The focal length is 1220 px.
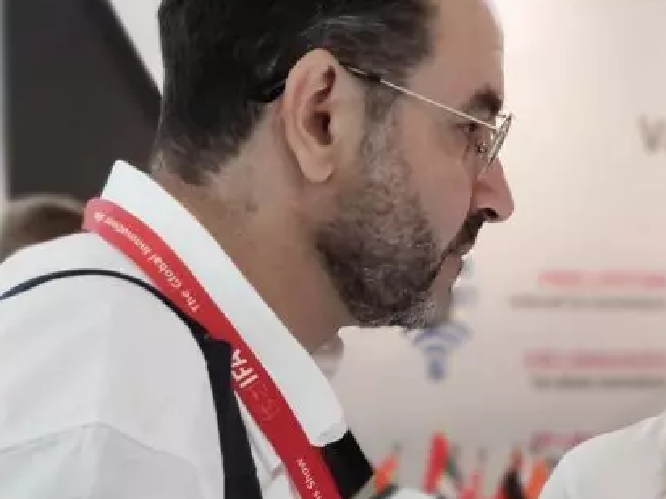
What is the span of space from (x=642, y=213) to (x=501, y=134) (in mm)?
1874

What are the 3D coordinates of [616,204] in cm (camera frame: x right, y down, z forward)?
(65, -10, 273)

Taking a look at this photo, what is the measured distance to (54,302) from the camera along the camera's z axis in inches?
28.6

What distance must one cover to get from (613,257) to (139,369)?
6.96ft

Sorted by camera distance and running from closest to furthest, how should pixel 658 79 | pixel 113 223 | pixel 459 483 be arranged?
pixel 113 223
pixel 459 483
pixel 658 79

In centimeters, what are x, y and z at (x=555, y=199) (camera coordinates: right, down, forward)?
(43, -10, 236)

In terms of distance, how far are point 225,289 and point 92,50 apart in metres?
1.78

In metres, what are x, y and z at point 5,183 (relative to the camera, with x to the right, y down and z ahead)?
(-0.71, -0.15, 2.79)

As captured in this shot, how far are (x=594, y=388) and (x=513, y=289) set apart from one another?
0.52 m

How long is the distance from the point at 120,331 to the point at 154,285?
0.06 meters

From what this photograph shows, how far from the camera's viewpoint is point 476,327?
269 cm

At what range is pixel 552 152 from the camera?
2237mm

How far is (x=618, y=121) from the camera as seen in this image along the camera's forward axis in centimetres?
270

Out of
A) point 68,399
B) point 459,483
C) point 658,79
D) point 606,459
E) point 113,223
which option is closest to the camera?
point 68,399

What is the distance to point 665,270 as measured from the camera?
270cm

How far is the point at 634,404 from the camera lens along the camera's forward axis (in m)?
1.57

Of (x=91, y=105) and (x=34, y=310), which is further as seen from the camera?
(x=91, y=105)

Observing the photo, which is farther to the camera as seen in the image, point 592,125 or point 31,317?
point 592,125

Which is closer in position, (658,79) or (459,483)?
(459,483)

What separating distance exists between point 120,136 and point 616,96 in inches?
43.3

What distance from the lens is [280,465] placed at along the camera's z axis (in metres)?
0.79

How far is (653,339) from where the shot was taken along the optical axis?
2510 millimetres

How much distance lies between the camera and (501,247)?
106 inches
